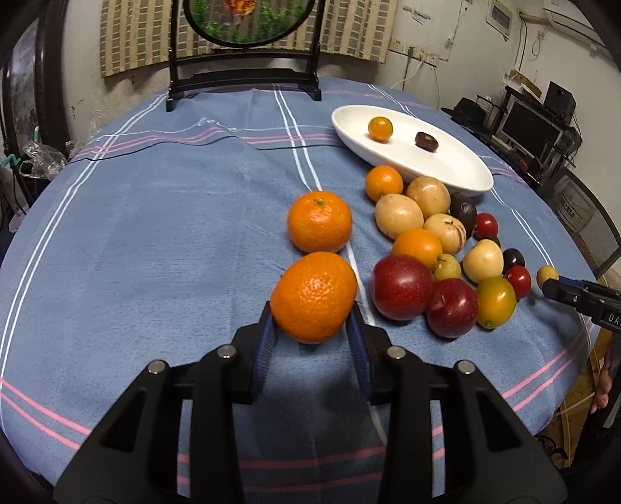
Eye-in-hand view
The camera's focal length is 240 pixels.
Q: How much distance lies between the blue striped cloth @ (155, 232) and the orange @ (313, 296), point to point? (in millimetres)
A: The vector from the blue striped cloth @ (155, 232) to the orange @ (313, 296) has a length of 150 mm.
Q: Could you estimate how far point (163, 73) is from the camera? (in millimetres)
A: Point (163, 73) has a depth from the camera of 789 mm.
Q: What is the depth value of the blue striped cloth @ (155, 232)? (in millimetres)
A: The distance from the camera to the blue striped cloth @ (155, 232) is 165 mm.
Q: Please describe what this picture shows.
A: A black two-fingered gripper holds an orange fruit above a table covered with a striped blue cloth, on which various fruits and a white dish are arranged.
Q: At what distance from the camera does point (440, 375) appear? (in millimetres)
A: Point (440, 375) sits 65 mm from the camera.
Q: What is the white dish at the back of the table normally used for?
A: Holding or serving food
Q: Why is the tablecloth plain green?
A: The tablecloth is not plain green; it is blue with white and pink stripes.
